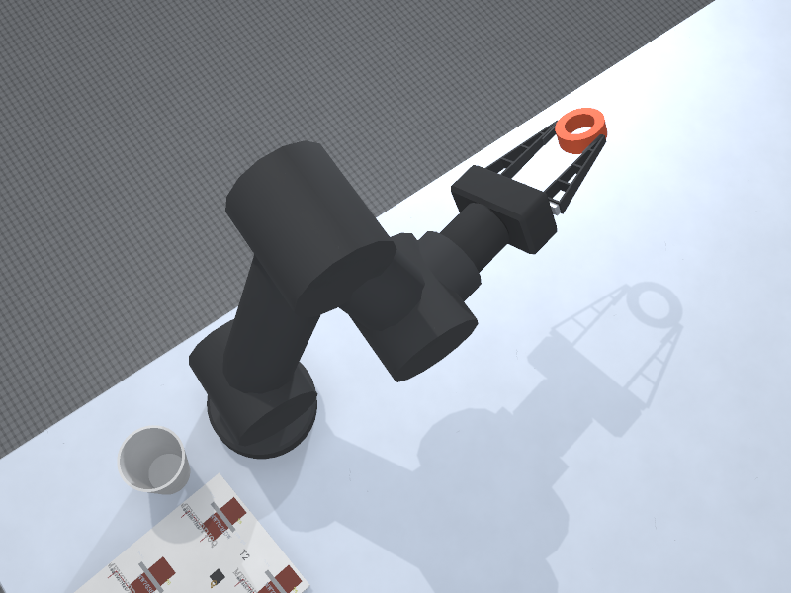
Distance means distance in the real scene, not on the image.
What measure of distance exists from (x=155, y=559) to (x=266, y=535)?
127 millimetres

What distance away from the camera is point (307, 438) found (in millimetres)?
1045

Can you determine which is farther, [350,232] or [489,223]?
[489,223]

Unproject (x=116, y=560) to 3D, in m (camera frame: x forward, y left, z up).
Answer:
(0.974, 0.316, -0.299)

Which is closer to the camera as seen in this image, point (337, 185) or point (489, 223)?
point (337, 185)

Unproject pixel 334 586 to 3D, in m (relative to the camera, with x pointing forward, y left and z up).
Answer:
(0.984, 0.069, -0.332)

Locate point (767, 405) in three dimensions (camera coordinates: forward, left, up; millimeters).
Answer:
(1084, -469, -138)

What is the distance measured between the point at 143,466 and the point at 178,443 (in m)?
0.079

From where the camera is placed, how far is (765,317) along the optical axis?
112.7 centimetres

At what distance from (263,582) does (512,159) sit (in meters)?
0.547

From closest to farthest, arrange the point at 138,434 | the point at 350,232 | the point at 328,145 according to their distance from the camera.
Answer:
the point at 350,232
the point at 138,434
the point at 328,145

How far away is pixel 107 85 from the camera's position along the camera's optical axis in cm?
196.2

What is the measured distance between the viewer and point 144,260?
181.0cm

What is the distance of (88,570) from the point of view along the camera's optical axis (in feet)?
3.213

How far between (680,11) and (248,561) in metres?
1.738

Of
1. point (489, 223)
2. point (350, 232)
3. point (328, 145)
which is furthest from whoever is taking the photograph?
point (328, 145)

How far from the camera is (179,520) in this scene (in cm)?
99.3

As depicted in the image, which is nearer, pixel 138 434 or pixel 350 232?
pixel 350 232

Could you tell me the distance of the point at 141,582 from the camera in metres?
0.967

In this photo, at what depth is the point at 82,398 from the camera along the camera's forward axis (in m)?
1.697

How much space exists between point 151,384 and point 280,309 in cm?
38.4

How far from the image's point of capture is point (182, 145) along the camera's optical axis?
75.33 inches

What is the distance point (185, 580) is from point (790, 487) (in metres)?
0.726
